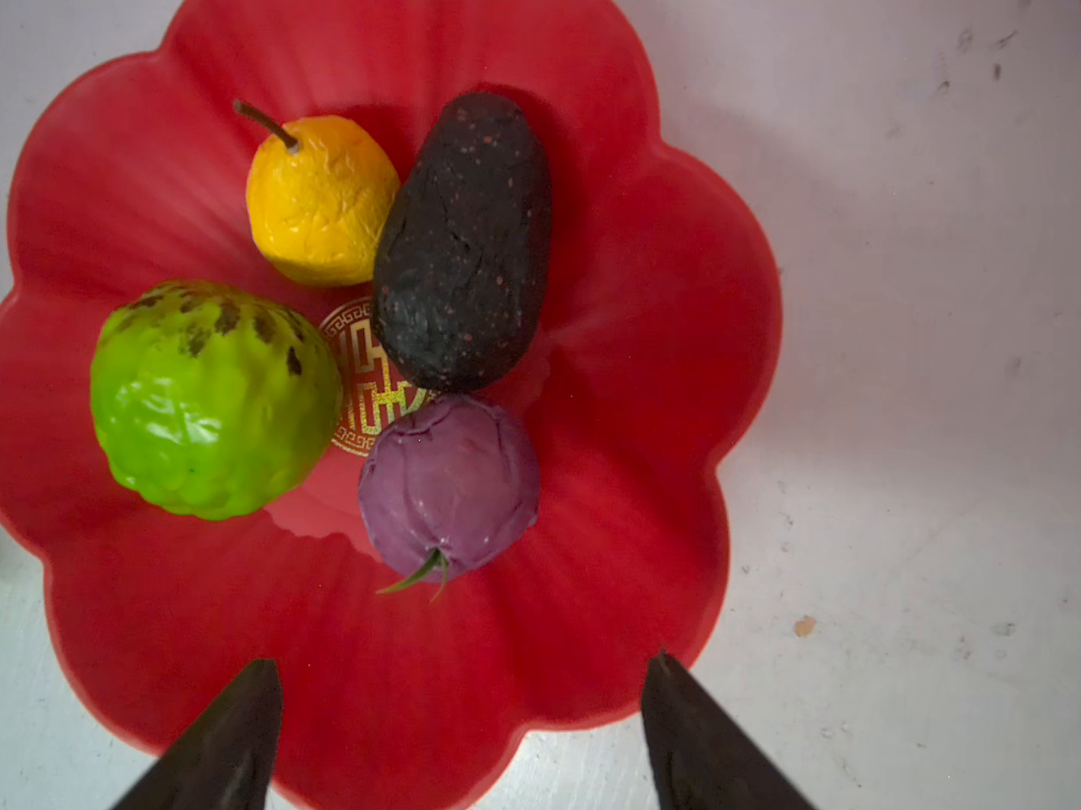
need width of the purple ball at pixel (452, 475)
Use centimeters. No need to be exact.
5 cm
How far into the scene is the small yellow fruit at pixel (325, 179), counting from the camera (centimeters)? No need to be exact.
Roughly 15 cm.
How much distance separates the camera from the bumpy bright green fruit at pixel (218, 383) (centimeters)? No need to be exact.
Roughly 14 cm from the viewpoint.
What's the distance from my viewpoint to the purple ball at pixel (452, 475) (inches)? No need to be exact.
6 in, roughly.
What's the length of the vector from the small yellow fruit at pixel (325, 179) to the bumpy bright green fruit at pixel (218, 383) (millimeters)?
Close to 63 mm.
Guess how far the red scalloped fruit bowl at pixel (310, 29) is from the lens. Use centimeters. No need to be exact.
Somewhere near 18 cm.
